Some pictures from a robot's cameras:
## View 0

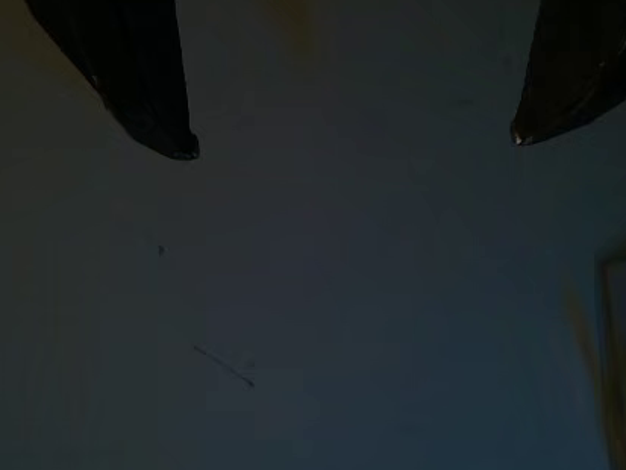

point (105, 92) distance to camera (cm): 8.6
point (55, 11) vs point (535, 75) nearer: point (55, 11)
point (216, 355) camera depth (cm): 16.6
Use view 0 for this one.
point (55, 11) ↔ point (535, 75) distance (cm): 7.8
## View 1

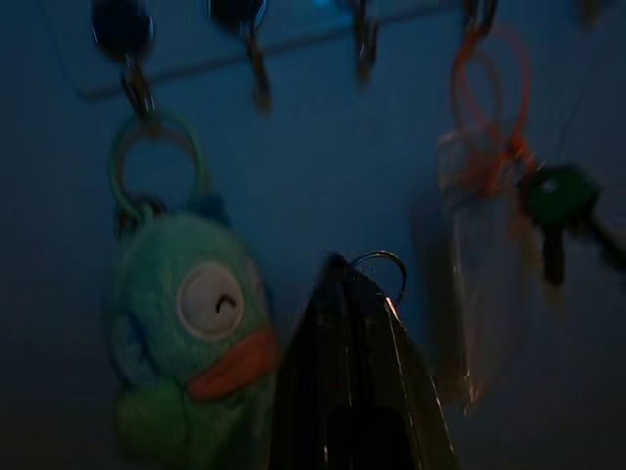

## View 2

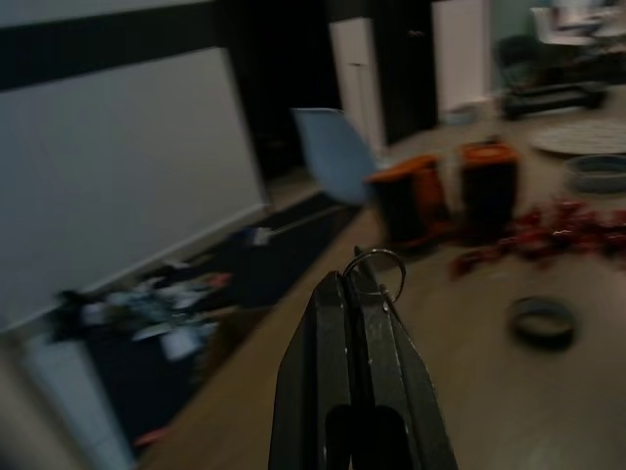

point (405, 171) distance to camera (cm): 41.6
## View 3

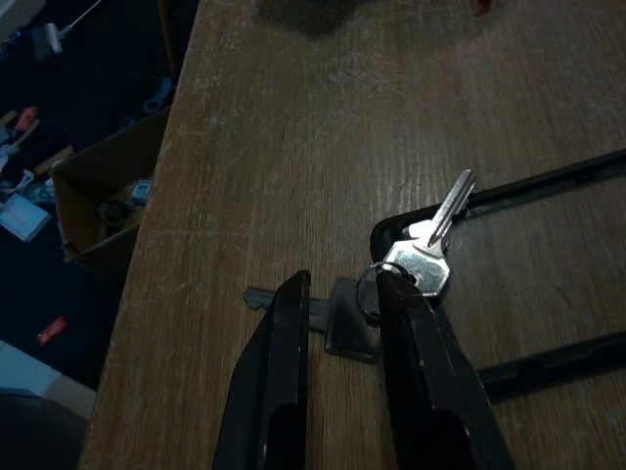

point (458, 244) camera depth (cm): 14.7
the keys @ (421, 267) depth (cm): 14.1
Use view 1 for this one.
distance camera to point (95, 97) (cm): 15.2
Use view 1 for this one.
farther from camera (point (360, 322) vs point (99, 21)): point (99, 21)
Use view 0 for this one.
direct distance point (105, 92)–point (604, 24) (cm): 7.0
